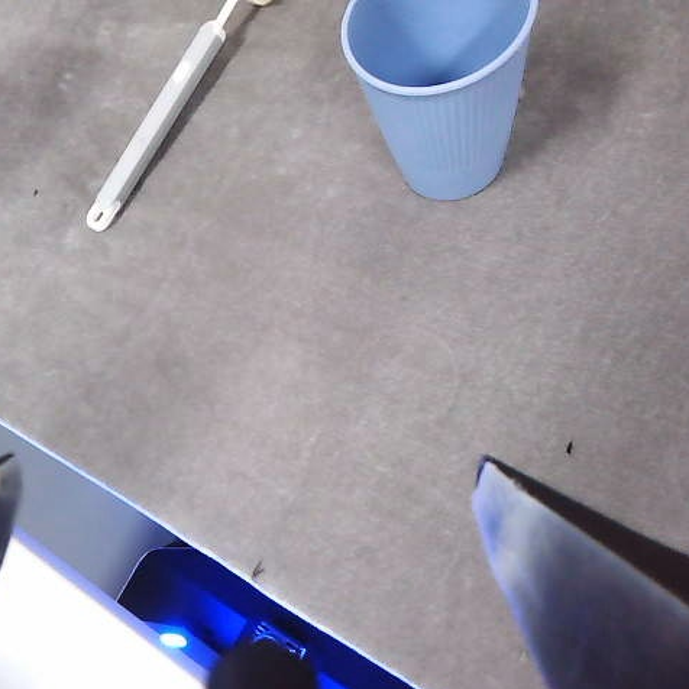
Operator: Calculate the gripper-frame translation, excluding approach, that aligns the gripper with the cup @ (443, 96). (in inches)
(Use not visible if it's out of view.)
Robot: 3.2 inches right; 2.8 inches up
